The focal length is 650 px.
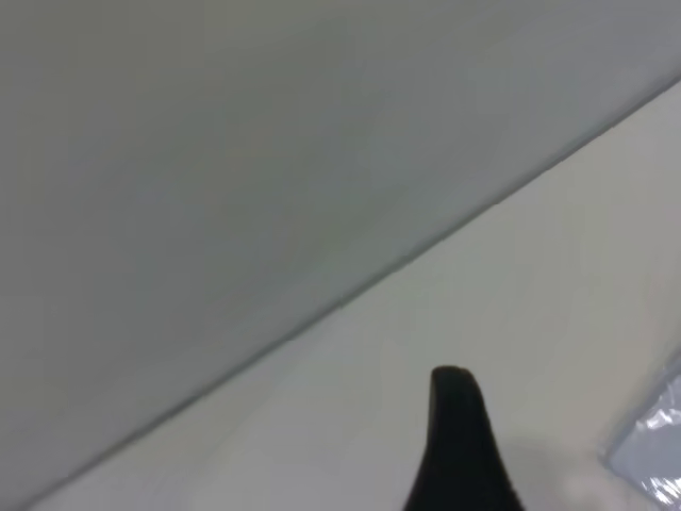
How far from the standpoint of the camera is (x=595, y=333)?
0.630m

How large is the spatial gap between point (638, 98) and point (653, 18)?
0.090 m

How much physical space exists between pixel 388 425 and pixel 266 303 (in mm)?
177

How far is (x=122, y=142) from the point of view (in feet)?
1.501

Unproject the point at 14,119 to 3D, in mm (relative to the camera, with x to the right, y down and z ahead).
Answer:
(-208, -90, 410)

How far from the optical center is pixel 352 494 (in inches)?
24.91

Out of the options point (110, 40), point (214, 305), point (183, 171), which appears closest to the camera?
point (110, 40)

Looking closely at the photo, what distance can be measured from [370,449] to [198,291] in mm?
229

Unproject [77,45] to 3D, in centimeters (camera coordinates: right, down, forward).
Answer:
(-16.2, -13.1, 39.4)

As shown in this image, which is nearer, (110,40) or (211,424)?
(110,40)

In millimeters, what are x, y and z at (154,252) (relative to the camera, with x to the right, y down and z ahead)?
(-163, -9, 552)

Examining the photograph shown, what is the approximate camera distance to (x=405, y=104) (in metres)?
0.570

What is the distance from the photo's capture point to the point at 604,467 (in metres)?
0.586

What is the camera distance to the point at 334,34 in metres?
0.480

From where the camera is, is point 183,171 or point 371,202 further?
point 371,202

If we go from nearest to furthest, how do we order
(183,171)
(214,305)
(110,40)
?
1. (110,40)
2. (183,171)
3. (214,305)

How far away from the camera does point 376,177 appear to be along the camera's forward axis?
0.622 m

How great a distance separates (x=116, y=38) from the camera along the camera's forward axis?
15.85 inches

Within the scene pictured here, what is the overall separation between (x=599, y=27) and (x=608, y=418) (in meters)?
0.368

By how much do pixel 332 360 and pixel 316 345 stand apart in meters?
0.025

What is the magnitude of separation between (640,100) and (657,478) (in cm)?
39.5

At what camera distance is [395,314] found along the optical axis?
690 millimetres

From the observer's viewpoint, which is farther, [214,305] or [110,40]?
[214,305]
